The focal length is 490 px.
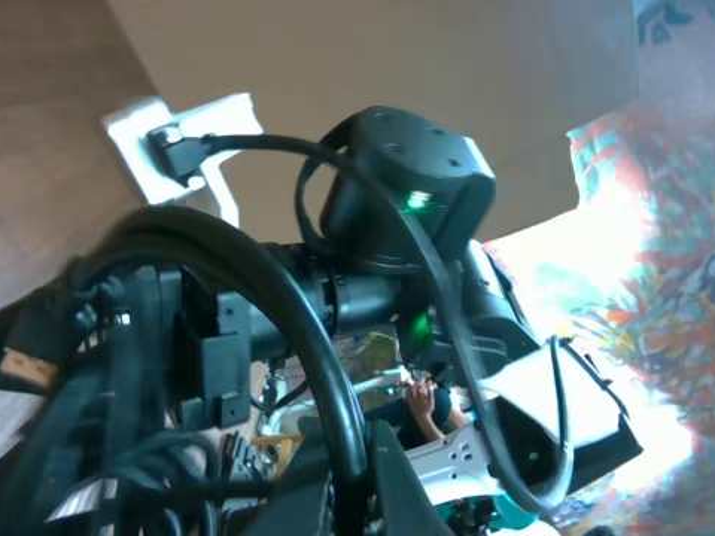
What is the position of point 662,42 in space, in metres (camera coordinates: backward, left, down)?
(-2.120, -1.345, -0.996)

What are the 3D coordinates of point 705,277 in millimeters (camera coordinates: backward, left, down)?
(-2614, -1892, 53)

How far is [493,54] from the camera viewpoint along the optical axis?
805mm

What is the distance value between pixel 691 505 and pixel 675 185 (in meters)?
2.40

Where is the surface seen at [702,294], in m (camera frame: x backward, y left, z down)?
(-2.657, -1.907, 0.144)

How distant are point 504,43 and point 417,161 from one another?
708mm

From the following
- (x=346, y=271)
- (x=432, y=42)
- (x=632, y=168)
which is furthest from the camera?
(x=632, y=168)

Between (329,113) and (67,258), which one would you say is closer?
(67,258)

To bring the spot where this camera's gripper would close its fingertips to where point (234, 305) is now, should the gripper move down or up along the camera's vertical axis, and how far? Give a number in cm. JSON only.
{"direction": "up", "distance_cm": 2.0}

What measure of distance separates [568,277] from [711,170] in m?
0.84

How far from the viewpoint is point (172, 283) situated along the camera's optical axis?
18.5 centimetres

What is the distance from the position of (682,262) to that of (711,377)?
843mm

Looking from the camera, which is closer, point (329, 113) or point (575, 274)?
point (329, 113)

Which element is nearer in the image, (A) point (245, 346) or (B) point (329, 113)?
(A) point (245, 346)

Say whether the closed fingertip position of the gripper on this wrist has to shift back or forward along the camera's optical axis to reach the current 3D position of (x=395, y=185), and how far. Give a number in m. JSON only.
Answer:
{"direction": "forward", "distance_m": 0.112}

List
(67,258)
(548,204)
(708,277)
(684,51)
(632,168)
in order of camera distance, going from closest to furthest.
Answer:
(67,258) < (548,204) < (684,51) < (632,168) < (708,277)

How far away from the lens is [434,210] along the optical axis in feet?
0.73

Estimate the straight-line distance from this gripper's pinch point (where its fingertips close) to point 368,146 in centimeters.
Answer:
14.1

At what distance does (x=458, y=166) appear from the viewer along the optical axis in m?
0.22

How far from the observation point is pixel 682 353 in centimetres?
282.7

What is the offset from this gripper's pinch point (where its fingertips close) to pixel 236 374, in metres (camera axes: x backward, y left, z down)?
(-0.095, 0.046, 0.008)

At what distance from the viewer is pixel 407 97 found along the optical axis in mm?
834

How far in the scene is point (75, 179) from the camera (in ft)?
1.82

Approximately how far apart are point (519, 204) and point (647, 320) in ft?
7.53

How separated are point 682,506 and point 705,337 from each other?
1.44 metres

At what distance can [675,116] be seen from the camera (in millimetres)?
2262

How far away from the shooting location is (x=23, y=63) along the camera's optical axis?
534 mm
